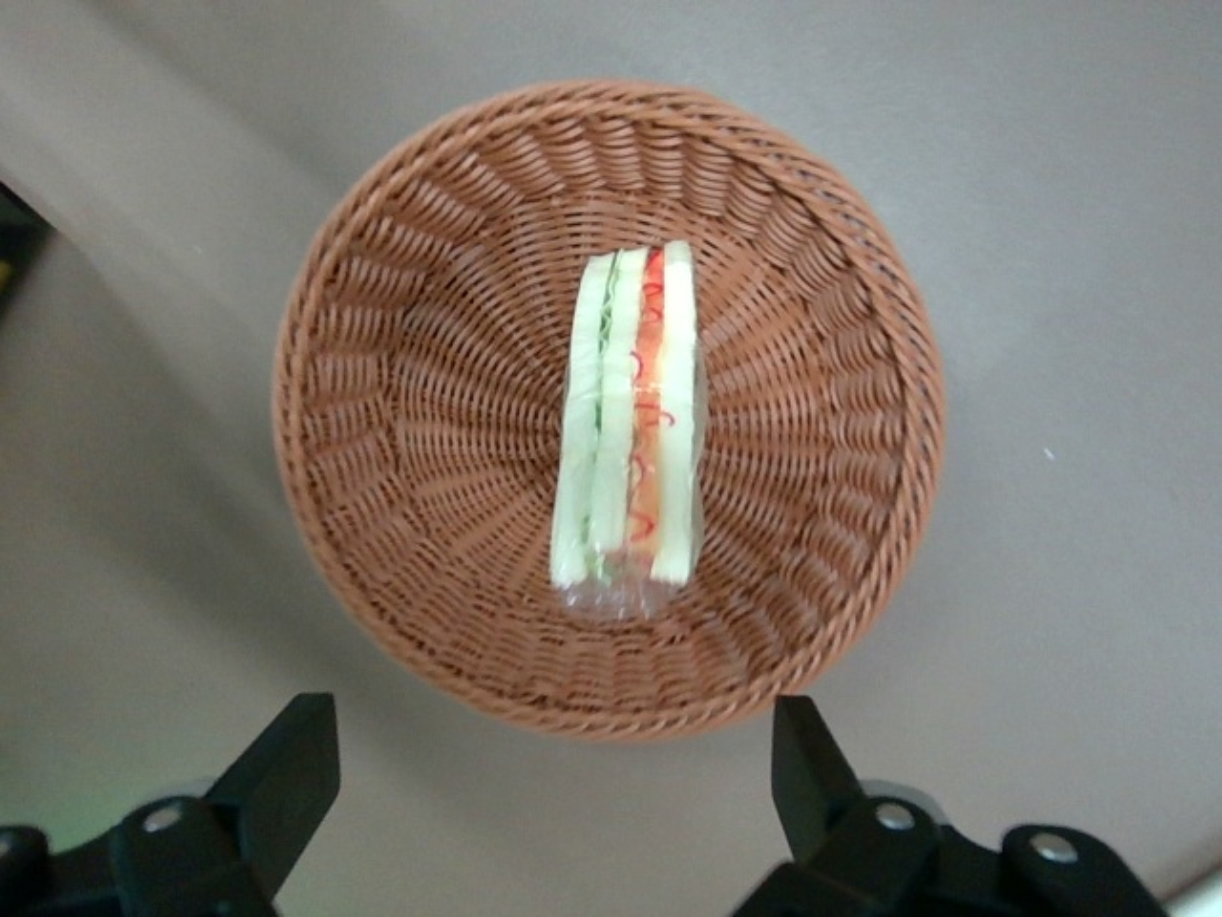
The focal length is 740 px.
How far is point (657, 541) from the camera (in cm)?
25.8
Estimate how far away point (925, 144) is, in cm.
32.3
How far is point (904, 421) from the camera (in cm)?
30.8
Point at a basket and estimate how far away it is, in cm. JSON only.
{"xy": [401, 459], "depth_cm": 38.1}
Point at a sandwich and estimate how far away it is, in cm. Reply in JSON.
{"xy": [629, 440], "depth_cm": 27.2}
